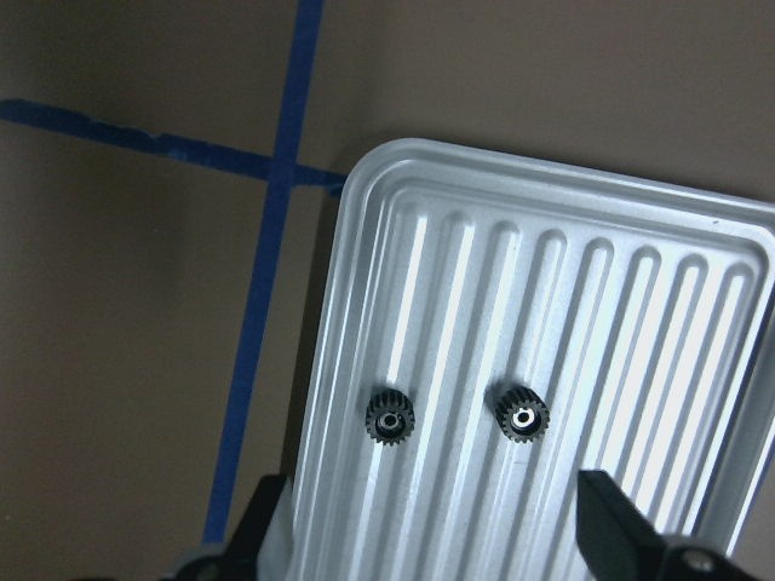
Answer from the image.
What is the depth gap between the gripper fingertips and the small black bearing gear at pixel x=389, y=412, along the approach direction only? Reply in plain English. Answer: About 0.084 metres, forward only.
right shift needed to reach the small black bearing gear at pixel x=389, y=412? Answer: No.
